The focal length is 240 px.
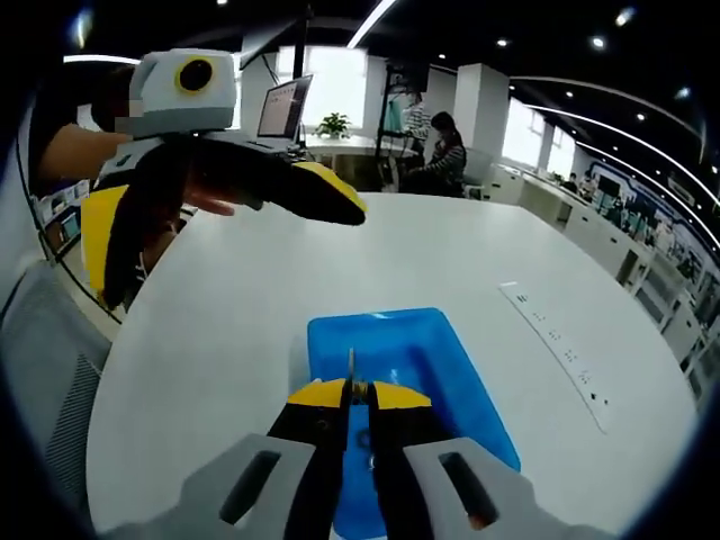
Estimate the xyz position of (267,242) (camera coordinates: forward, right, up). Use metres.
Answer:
(0.384, -0.162, 0.055)

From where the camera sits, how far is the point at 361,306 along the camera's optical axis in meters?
0.28

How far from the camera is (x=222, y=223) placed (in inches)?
17.23

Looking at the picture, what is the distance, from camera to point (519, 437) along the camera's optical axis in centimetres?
14.6

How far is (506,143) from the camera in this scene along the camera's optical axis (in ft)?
11.97

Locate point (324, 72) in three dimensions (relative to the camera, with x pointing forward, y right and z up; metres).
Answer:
(2.916, -0.626, 3.435)

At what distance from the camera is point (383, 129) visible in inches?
60.56

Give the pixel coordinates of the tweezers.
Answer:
(351,369)

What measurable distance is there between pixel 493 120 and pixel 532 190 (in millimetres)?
1790

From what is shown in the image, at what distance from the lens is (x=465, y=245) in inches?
17.41

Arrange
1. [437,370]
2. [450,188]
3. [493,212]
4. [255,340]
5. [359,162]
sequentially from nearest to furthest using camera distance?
[437,370] → [255,340] → [493,212] → [450,188] → [359,162]

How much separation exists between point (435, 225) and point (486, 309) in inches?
10.49

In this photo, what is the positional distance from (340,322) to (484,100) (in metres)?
4.38

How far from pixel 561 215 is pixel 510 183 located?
47.67 inches

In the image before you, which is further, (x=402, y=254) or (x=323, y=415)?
(x=402, y=254)

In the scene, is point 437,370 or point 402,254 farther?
point 402,254

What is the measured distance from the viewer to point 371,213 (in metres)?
0.52

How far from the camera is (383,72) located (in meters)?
3.10
